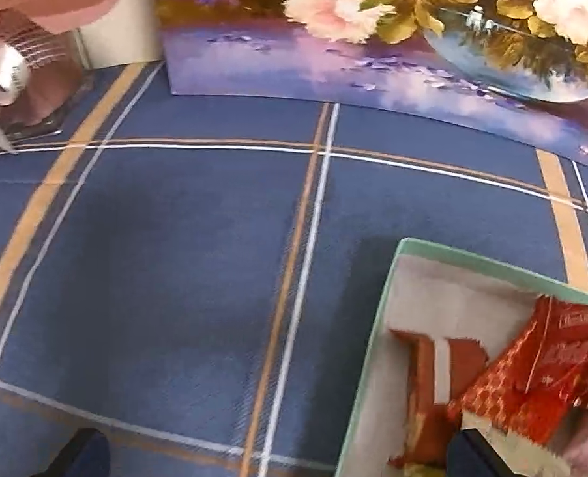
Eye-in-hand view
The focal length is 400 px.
I'd like the distance from the camera to the spot at pixel (x=543, y=52). In centimeters, please.
26.8cm.
How far do you reckon the spot at pixel (x=538, y=252) is from the spot at pixel (x=543, y=52), in centimeters?
17.6cm.
Is the spot at pixel (x=150, y=194) out past 60cm from the camera? Reply YES or NO.
NO.
